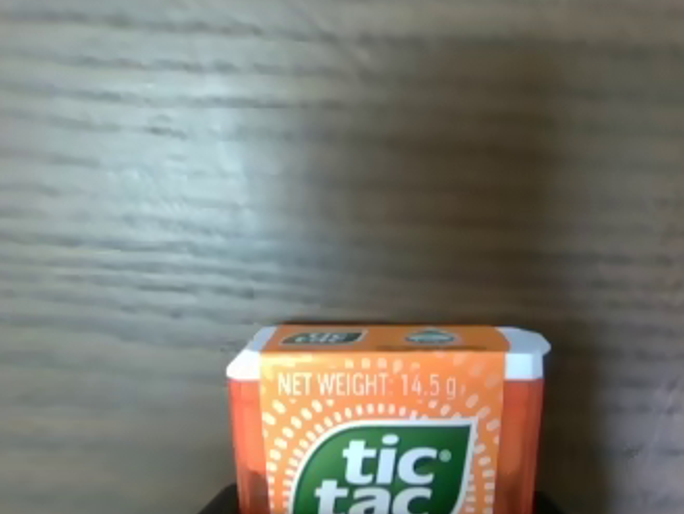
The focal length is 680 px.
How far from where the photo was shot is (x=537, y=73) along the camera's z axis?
0.095 metres

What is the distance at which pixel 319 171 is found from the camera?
0.097 m

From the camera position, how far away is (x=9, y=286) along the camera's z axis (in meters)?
0.100

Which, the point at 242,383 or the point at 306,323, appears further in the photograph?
the point at 306,323

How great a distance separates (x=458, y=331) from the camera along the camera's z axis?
8.5 centimetres

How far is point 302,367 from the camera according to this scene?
7.3cm

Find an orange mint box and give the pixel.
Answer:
[387,471]

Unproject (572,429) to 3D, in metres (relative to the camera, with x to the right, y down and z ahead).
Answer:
(0.035, 0.026, 0.100)

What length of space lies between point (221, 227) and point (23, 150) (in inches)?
1.17

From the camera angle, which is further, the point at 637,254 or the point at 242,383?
the point at 637,254

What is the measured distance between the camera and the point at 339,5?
3.73 inches

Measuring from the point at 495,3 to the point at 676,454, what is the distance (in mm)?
73

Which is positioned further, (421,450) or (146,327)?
(146,327)

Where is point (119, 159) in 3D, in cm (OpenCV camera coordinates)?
(-3.1, -1.4, 9.8)

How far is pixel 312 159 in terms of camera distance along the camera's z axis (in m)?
0.097

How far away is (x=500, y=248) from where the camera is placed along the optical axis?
98 millimetres

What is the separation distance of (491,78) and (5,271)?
75 mm

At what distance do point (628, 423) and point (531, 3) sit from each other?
64 millimetres
